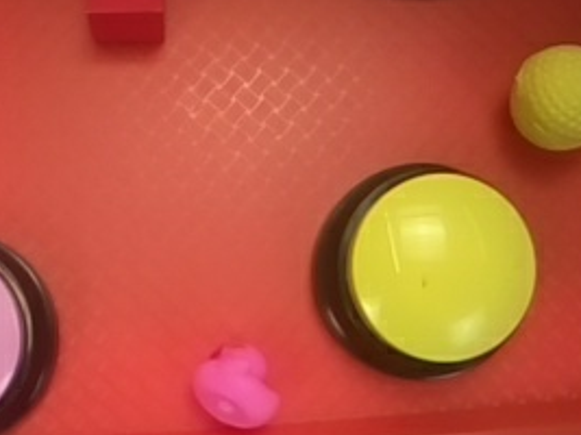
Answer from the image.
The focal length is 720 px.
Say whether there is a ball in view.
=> Yes, there is.
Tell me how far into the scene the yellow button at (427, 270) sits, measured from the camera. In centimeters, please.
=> It's 26.8 cm away.
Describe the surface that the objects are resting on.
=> The objects are on a red surface with a faint woven-looking texture.
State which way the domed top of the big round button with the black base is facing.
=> Its domed top is facing up toward the camera.
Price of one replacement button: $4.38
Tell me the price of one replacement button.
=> One replacement button costs $4.38.
